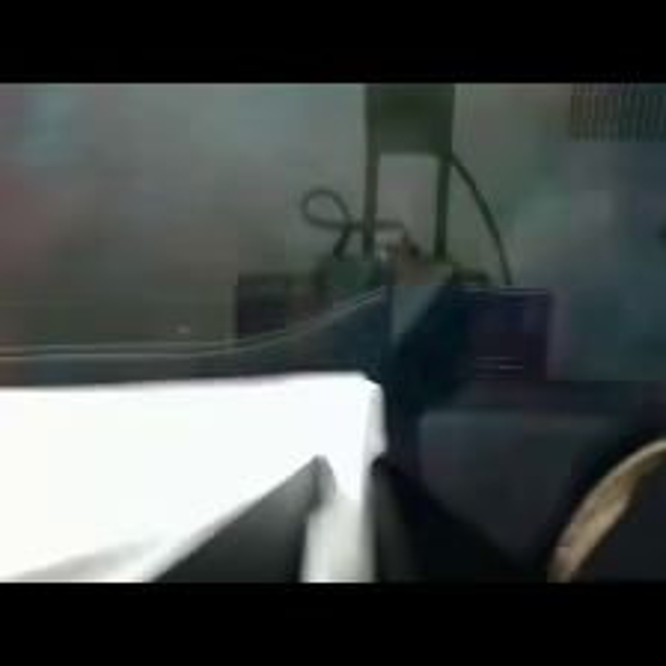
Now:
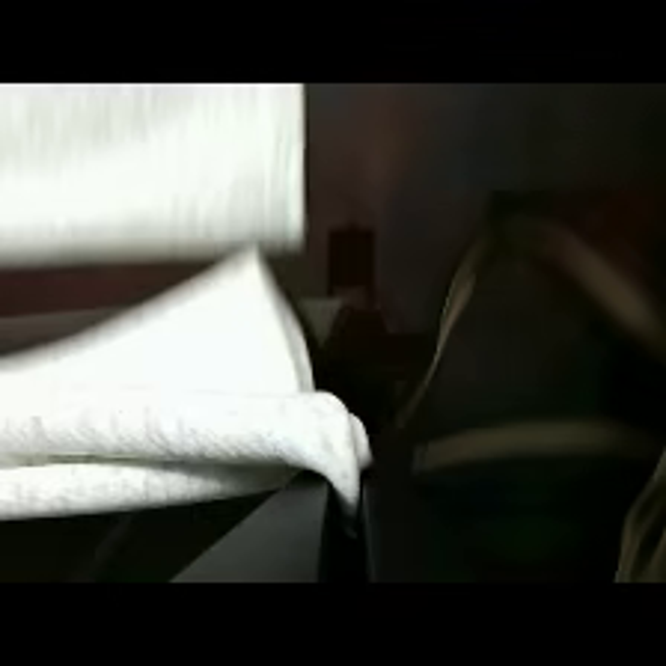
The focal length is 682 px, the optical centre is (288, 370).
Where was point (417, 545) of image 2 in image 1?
on the gripper
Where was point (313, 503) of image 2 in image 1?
on the gripper
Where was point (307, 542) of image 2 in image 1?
on the gripper
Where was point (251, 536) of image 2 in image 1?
on the gripper
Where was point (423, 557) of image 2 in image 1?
on the gripper
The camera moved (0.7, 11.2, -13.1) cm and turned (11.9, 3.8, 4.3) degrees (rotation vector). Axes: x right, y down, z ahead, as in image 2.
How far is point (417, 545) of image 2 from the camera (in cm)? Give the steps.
Match in image 1: it moves with the camera, so can't triangulate
Estimated depth ≈ 11.5 cm
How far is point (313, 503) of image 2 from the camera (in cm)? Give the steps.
Match in image 1: it moves with the camera, so can't triangulate
Estimated depth ≈ 13.4 cm
